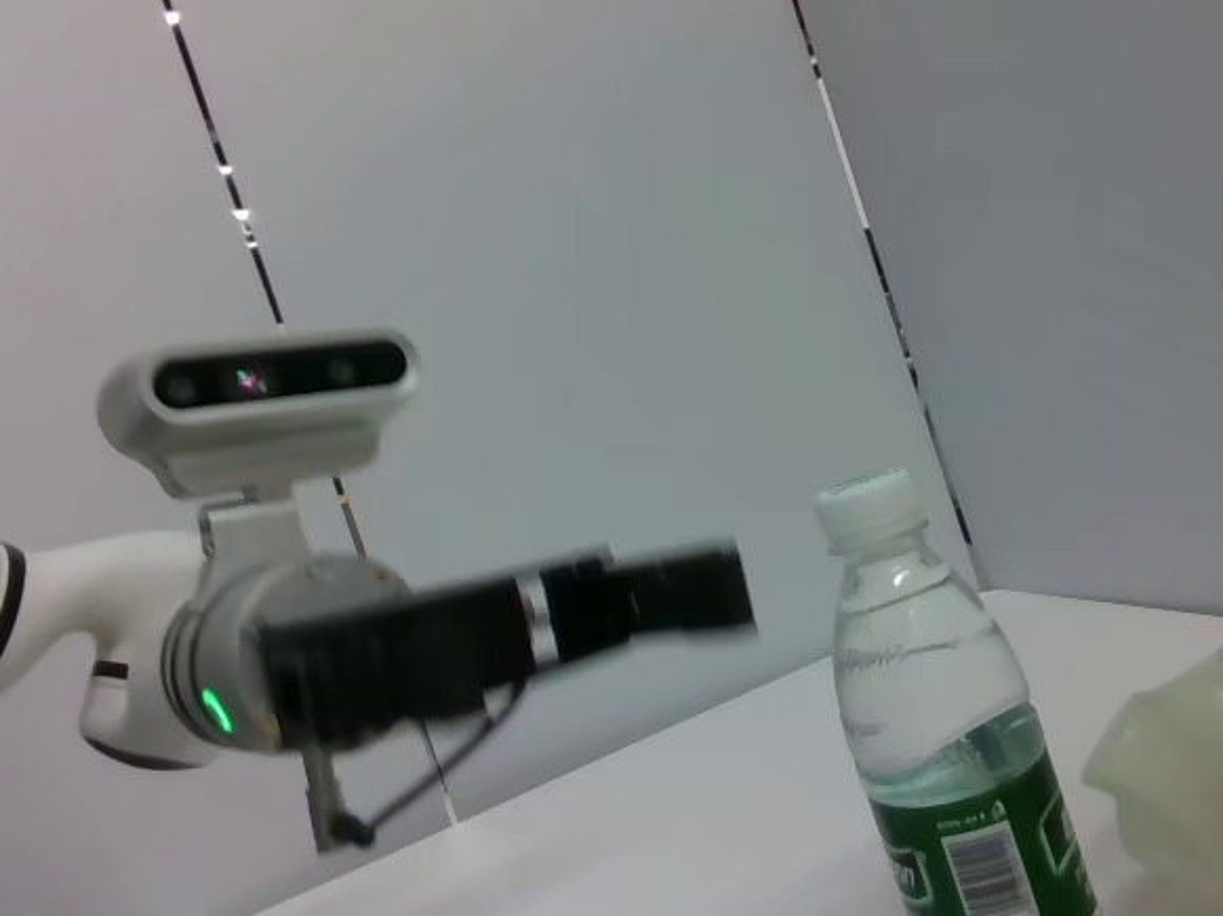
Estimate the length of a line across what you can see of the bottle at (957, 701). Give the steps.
Actual size ≈ 6.0 cm
Edge pixels: (846, 737), (1026, 680)
Size in pixels = √((1026 - 846)² + (737 - 680)²) = 189 px
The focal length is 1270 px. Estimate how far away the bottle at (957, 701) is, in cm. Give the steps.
Distance from the camera = focal length · actual size / size in pixels = 1270 · 6.0 / 189 = 40.3 cm
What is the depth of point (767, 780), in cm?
70.0
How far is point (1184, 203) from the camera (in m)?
0.655
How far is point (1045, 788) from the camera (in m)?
0.396
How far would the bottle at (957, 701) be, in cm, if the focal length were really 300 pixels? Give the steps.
Distance from the camera = focal length · actual size / size in pixels = 300 · 6.0 / 189 = 9.5 cm
